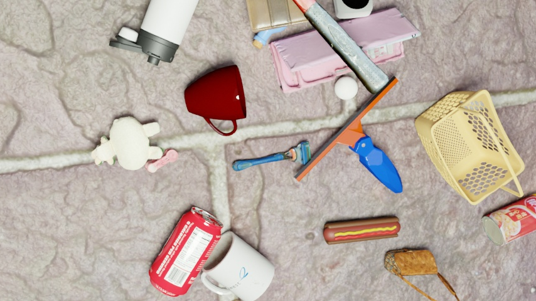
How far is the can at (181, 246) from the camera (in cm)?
97.2
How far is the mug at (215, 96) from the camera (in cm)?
92.5
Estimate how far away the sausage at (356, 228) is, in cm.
107.6
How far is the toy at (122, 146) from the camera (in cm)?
91.3
